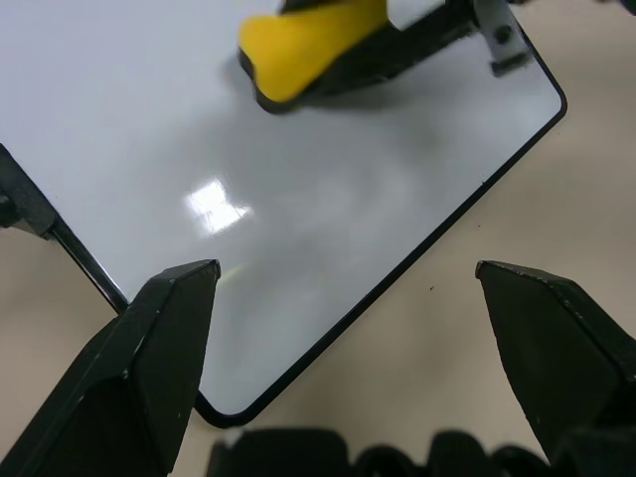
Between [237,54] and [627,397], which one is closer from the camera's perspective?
[627,397]

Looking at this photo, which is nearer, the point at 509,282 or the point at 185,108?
the point at 509,282

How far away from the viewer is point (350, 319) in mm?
161

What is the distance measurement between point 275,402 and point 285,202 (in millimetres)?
79

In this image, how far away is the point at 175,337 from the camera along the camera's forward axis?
0.072 metres

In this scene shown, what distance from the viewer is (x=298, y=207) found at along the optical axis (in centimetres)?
16.3

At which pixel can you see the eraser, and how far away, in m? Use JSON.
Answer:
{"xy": [298, 46], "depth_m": 0.152}

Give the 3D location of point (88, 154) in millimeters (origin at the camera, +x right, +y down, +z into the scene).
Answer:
(-81, -30, 137)

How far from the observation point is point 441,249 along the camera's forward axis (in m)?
0.183

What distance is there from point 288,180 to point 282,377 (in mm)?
78

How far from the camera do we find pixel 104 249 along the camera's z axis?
0.134m

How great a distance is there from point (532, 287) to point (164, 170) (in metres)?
0.126

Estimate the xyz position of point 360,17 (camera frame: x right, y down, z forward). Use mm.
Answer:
(17, -88, 152)

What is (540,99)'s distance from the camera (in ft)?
0.726

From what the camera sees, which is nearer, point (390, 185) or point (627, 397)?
point (627, 397)

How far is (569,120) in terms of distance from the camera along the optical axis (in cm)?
22.6

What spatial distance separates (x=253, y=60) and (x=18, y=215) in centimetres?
10.0

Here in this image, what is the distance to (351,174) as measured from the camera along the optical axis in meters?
0.174
